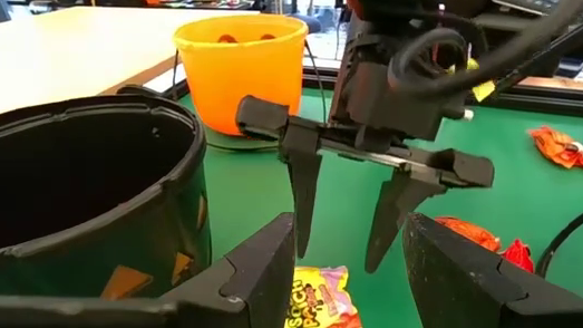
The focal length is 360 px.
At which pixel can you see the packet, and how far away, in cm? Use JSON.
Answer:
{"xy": [323, 319], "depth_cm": 25.3}

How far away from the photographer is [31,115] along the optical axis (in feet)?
0.904

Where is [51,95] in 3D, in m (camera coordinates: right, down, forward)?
(-0.393, -0.112, 0.602)

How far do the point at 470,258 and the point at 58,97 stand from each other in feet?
2.217

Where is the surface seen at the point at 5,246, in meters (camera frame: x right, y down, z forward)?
(-0.210, 0.060, 0.269)

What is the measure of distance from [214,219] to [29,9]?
2.469m

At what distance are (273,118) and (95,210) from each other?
0.198 meters

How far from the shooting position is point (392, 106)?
0.191 metres

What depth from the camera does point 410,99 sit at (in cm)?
18.9

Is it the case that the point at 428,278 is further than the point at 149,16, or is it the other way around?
the point at 149,16

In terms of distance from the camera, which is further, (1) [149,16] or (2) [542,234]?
(1) [149,16]

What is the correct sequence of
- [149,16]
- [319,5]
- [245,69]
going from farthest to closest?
[319,5] > [149,16] > [245,69]

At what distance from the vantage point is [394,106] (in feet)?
0.625

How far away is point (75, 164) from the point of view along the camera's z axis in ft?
0.989

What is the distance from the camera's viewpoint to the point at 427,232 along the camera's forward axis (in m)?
0.085

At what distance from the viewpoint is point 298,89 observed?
50.4 cm

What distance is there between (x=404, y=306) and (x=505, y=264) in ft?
0.752

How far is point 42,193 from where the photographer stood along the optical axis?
29.2cm
